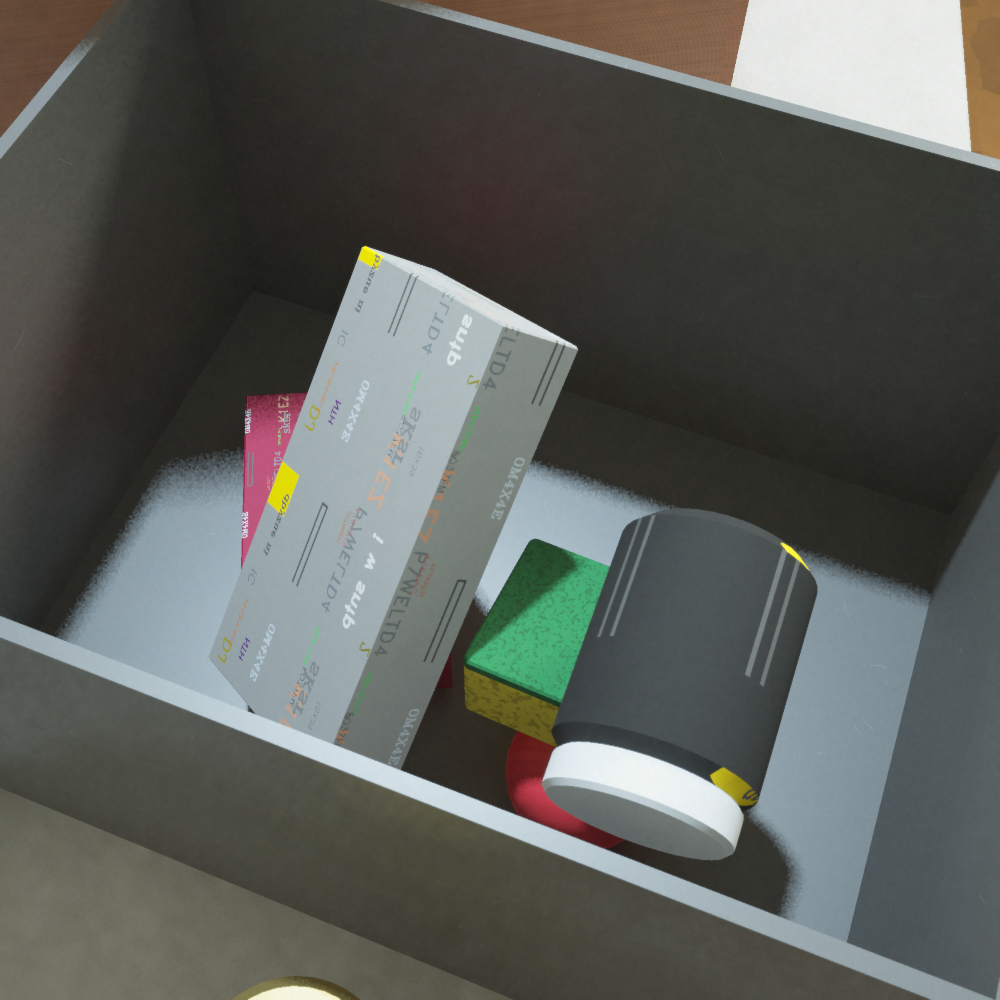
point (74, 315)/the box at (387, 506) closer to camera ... box at (387, 506)
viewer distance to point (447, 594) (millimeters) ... 474
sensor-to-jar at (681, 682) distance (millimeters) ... 415
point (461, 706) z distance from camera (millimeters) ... 596
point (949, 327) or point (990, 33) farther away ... point (990, 33)
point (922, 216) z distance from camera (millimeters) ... 506
